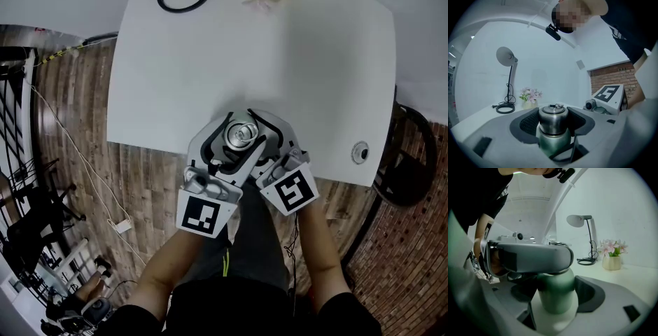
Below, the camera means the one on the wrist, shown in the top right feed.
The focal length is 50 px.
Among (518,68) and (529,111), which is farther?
(518,68)

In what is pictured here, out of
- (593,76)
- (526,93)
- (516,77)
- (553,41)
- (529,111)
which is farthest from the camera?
(593,76)

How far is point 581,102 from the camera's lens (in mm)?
1074

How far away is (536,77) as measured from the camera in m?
0.581

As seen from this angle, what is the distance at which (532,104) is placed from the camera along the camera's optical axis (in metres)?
0.347

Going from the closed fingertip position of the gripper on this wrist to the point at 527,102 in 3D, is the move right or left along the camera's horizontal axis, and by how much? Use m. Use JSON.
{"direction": "left", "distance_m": 0.202}

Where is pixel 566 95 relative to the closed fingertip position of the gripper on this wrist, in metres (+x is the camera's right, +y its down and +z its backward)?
(0.221, 0.142, -0.711)

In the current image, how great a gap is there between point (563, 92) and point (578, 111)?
72.8 cm

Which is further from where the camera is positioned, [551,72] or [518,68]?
[551,72]

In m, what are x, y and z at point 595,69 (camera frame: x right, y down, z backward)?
(1.008, -0.345, -0.921)

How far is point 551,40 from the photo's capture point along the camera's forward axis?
80.0 cm

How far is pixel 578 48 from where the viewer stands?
3.996 feet

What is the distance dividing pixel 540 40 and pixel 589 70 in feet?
4.072

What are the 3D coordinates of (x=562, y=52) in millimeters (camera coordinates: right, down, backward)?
(185, -653, -904)

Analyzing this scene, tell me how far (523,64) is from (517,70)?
103mm

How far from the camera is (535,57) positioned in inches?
23.57

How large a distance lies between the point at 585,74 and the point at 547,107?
130.2 centimetres

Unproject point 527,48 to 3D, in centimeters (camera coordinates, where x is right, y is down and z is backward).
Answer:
(-35.5, -48.1, -54.0)

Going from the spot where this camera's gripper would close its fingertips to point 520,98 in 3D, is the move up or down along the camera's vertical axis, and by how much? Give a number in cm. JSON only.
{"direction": "down", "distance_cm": 10.7}

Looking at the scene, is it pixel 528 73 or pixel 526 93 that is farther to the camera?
pixel 528 73

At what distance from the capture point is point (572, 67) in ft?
3.326

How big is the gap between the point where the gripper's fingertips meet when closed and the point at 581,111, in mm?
55

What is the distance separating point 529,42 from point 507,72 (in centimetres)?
54.1

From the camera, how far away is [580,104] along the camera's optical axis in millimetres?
1045

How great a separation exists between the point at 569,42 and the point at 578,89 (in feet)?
4.113

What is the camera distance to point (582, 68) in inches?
45.19

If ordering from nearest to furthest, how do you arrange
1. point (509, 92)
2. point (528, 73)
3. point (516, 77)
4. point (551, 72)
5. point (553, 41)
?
1. point (509, 92)
2. point (516, 77)
3. point (528, 73)
4. point (551, 72)
5. point (553, 41)
